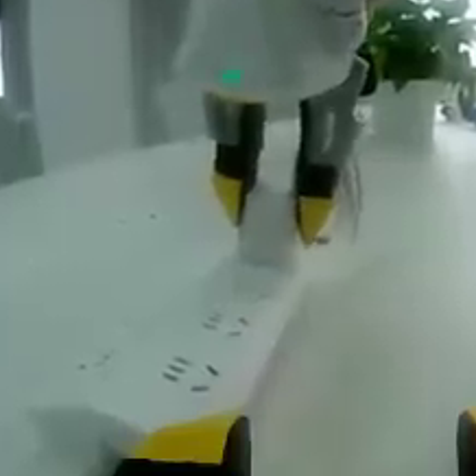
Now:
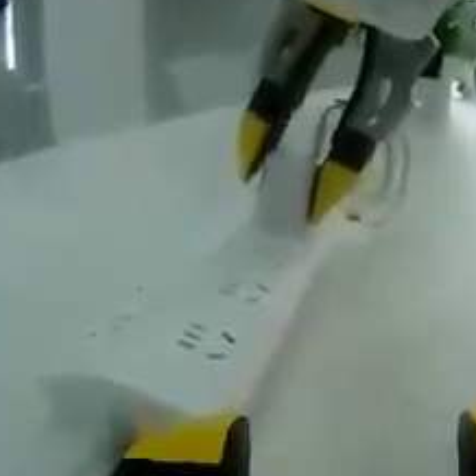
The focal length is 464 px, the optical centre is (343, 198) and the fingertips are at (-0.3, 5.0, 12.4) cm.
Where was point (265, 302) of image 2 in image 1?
[246, 336]
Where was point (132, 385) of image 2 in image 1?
[120, 417]
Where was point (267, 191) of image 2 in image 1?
[248, 223]
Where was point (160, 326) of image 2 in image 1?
[145, 359]
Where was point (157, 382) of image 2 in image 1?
[144, 414]
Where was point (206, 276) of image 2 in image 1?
[189, 309]
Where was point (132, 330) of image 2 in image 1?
[118, 363]
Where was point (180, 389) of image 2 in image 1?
[168, 419]
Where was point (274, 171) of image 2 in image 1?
[253, 204]
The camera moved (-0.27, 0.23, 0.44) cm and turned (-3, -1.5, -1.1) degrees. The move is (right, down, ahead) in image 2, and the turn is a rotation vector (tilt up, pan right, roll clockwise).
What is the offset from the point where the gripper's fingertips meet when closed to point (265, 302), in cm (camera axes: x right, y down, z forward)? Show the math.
Match in image 1: (246, 336)
Lens distortion: small
With the camera's turn undone = (246, 336) rotated by (3, 1.5, 1.1) degrees = (258, 308)
Disparity in x = 258 - 265 = -7 px, too small to triangulate
Depth by eye: about 22.6 cm
Right of the camera: about -3.9 cm
Down from the camera: about 5.2 cm
Offset = (right, down, depth) - fingertips = (-3.9, 5.2, 22.6) - (-0.3, 5.0, 12.4) = (-3.6, 0.2, 10.2) cm
Between the fingers? no
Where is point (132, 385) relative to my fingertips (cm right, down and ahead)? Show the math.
Match in image 1: (120, 417)
Lens distortion: too large to triangulate
Depth by eye: about 15.8 cm
Right of the camera: about -8.3 cm
Down from the camera: about 7.3 cm
Offset = (right, down, depth) - fingertips = (-8.3, 7.3, 15.8) - (-0.3, 5.0, 12.4) = (-8.0, 2.3, 3.4) cm
Between the fingers? no
